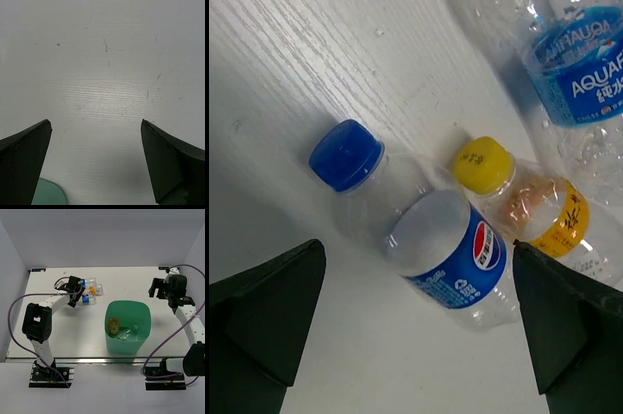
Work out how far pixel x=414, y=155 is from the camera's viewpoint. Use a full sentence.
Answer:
From the lens, pixel x=414, y=155 is about 20.4 cm away.
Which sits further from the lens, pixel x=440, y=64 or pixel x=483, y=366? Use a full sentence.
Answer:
In terms of distance to the camera, between pixel x=483, y=366 and pixel x=440, y=64 the larger belongs to pixel x=483, y=366.
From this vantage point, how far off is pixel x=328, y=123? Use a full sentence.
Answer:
The range from the camera to pixel x=328, y=123 is 17.7 cm.
